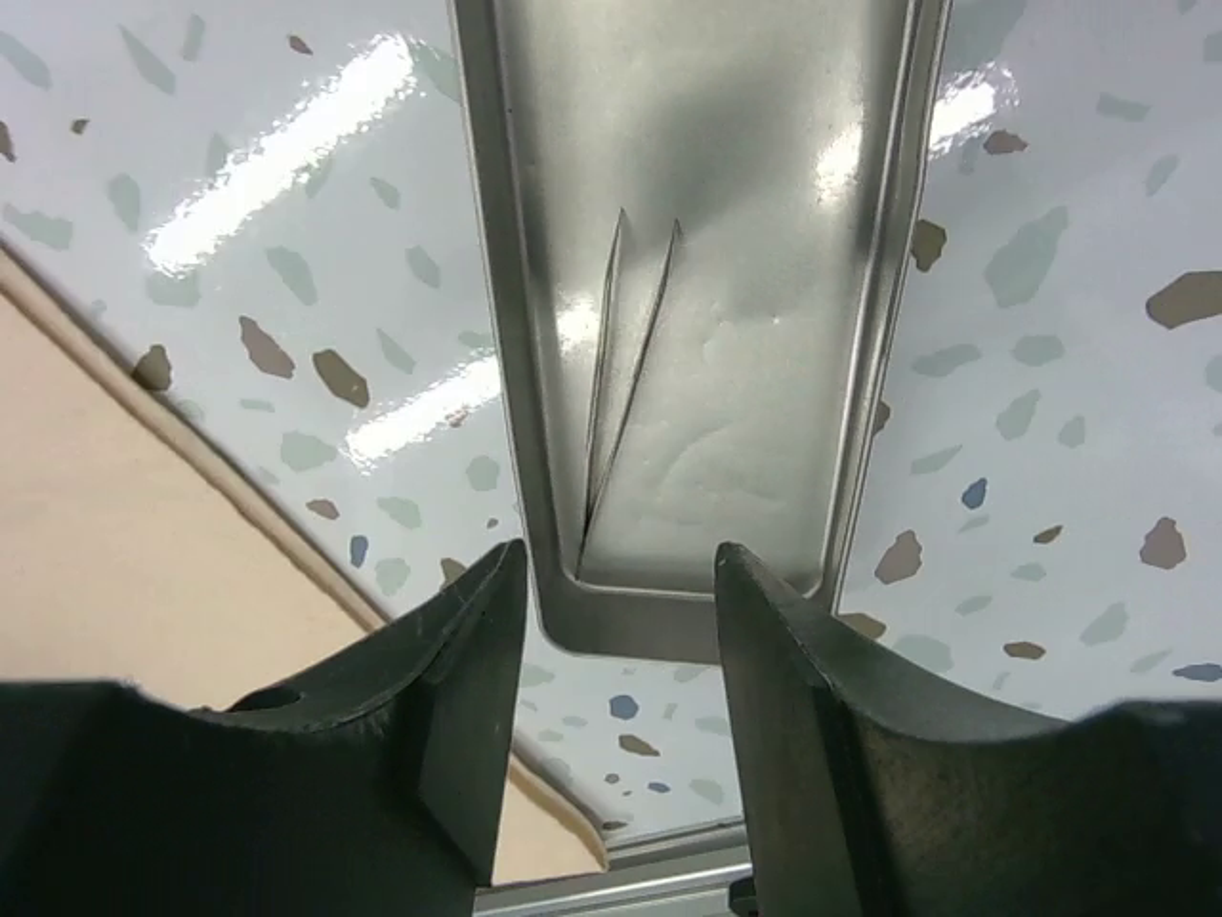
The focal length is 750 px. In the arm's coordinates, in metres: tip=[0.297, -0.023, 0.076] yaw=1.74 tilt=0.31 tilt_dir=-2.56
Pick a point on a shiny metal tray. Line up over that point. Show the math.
Shiny metal tray: at (697, 167)
Spot straight below the gripper: (653, 392)
Offset right in the image ≈ 0.009 m
Offset up in the image ≈ 0.060 m
Image right, in the arm's axes = (cos(yaw), sin(yaw)) = (cos(1.74), sin(1.74)) = (-0.168, 0.986)
Image up, in the arm's axes = (-sin(yaw), cos(yaw)) = (-0.986, -0.168)
Move = offset right * image right + offset up * image up = 0.009 * (-0.168, 0.986) + 0.060 * (-0.986, -0.168) = (-0.061, -0.001) m
New position = tip + move = (0.297, -0.023) + (-0.061, -0.001) = (0.236, -0.024) m
Distance to move = sqrt((-0.061)^2 + (-0.001)^2) = 0.061 m
Lined up to begin with (within 0.02 m)? 0.061 >= 0.02, so no
